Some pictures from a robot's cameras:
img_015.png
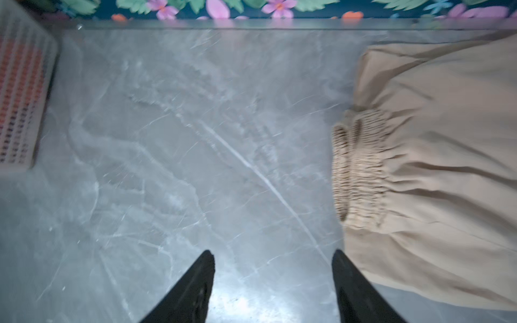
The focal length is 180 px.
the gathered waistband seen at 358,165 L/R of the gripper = right
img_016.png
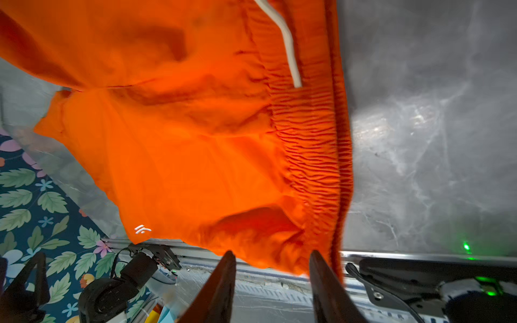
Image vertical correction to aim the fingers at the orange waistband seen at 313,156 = up
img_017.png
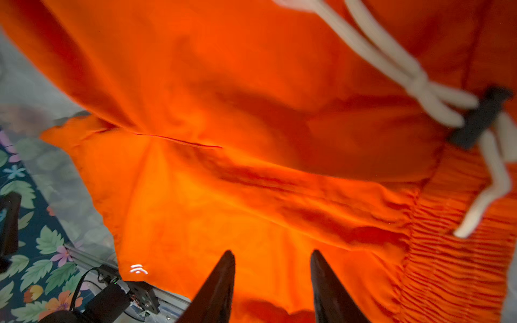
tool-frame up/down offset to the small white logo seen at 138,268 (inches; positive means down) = 8.6
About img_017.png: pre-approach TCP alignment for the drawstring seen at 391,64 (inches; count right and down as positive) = (2.5, -3.4)
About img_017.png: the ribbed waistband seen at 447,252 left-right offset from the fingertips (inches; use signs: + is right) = 4.3
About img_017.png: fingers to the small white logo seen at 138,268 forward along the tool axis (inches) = 5.5
